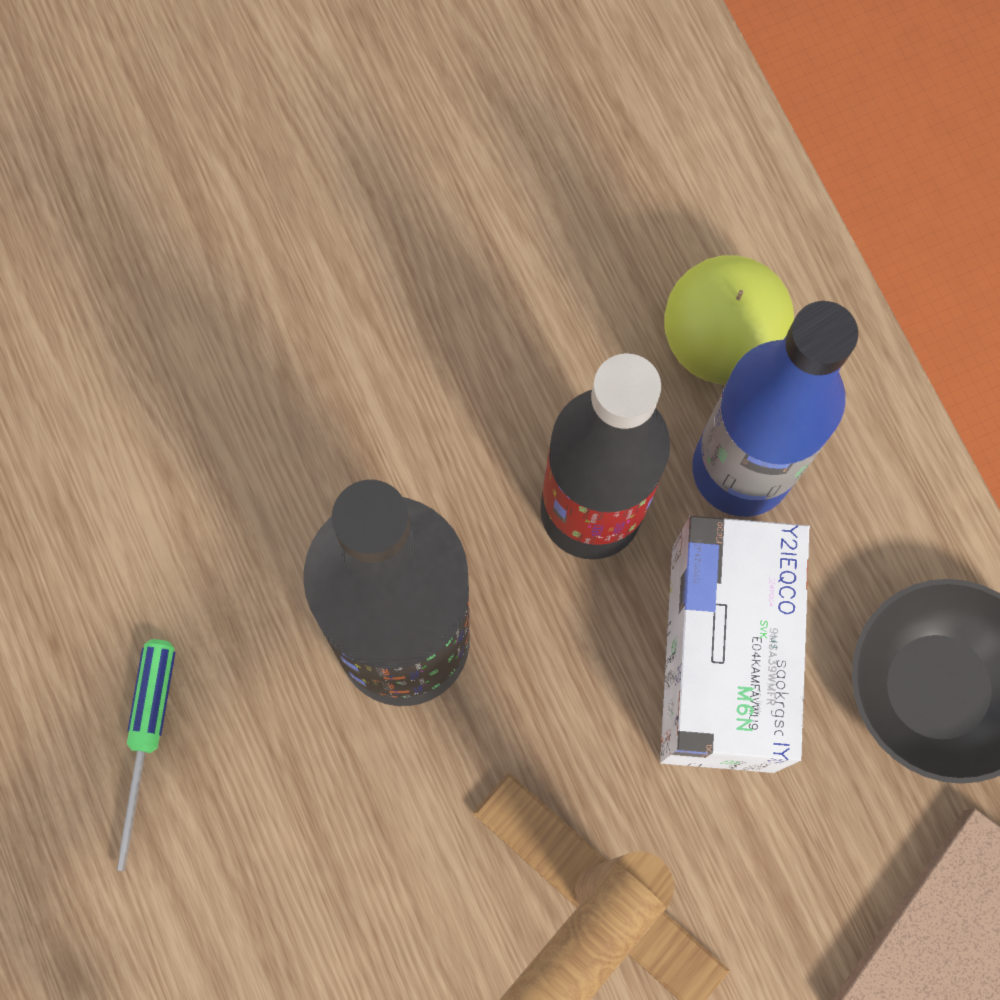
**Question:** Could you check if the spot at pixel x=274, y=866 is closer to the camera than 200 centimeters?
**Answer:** Yep.

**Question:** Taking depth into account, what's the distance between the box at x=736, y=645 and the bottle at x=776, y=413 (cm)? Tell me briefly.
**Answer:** approx 13.1 centimeters

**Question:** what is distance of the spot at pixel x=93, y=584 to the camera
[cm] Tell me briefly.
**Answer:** 92.5 centimeters or so.

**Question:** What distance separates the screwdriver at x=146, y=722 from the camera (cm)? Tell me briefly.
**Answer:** Somewhere near 88.9 centimeters.

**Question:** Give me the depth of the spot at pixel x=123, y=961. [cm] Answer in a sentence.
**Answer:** I'd estimate 87.5 centimeters.

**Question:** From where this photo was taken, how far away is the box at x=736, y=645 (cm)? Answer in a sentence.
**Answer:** It's 84.1 centimeters away.

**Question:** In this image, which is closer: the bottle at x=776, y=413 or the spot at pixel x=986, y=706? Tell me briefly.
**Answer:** The bottle at x=776, y=413, by the look of it.

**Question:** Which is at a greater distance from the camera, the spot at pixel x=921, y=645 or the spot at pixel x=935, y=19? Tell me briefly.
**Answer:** the spot at pixel x=935, y=19

